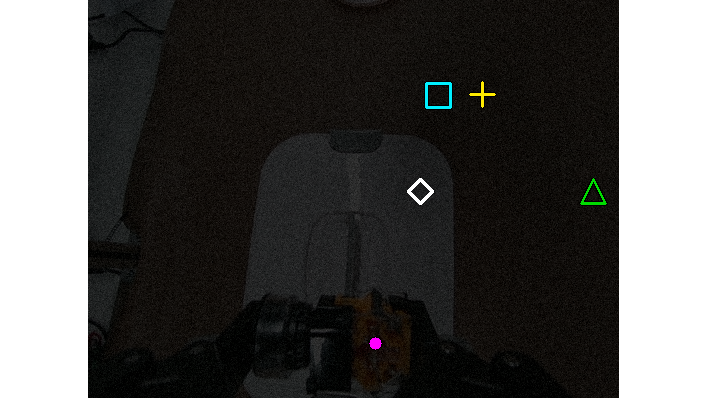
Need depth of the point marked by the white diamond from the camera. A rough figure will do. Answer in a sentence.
I'd say 379 millimeters.
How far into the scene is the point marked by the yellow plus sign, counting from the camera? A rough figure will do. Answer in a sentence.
The camera is 560 millimeters from the point marked by the yellow plus sign.
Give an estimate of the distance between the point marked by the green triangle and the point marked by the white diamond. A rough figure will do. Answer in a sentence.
They're about 325 millimeters apart.
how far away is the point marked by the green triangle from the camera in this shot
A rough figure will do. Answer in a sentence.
The camera is 505 millimeters from the point marked by the green triangle.
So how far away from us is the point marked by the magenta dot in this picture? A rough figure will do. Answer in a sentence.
I'd estimate 124 millimeters.
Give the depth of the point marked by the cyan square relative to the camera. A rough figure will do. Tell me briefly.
Approximately 568 millimeters.
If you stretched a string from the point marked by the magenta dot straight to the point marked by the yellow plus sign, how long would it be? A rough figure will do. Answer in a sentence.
I'd say 544 millimeters.
